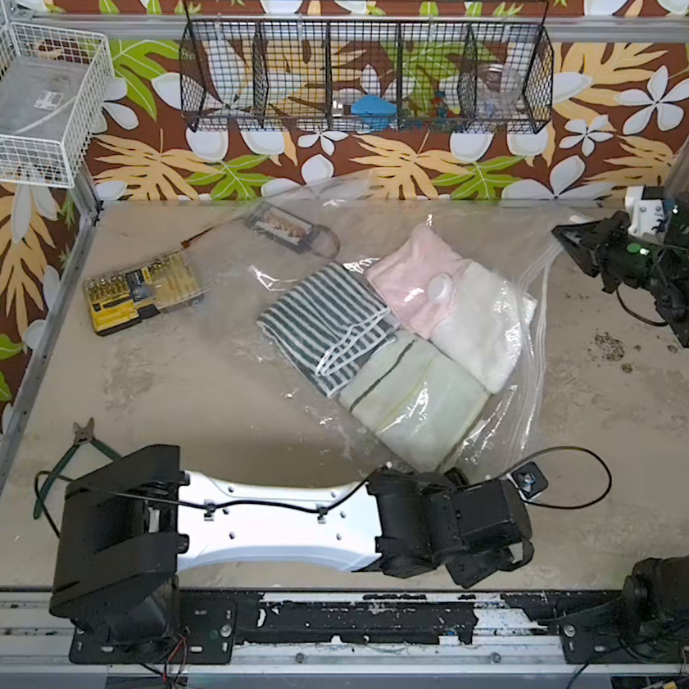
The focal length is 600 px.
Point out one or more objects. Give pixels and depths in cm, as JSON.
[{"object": "white wire basket", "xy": [14, 96], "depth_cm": 89.0}, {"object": "black base mounting rail", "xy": [307, 628], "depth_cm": 76.5}, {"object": "black wire basket", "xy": [269, 65], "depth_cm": 99.4}]
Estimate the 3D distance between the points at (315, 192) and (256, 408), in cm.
48.6
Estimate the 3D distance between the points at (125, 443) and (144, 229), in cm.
45.3
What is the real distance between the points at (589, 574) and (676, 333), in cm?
38.1
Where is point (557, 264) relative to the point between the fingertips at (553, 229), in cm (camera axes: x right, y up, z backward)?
-0.1, -4.8, 1.9
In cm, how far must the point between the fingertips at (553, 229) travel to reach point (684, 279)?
20.5
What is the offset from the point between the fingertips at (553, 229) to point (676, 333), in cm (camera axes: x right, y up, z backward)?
6.5, -12.3, 19.6
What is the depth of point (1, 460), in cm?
94.3
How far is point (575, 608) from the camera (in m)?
0.771
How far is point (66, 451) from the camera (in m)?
0.903
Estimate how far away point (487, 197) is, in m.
1.271
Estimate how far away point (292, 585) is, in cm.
79.8
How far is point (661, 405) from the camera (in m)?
0.958
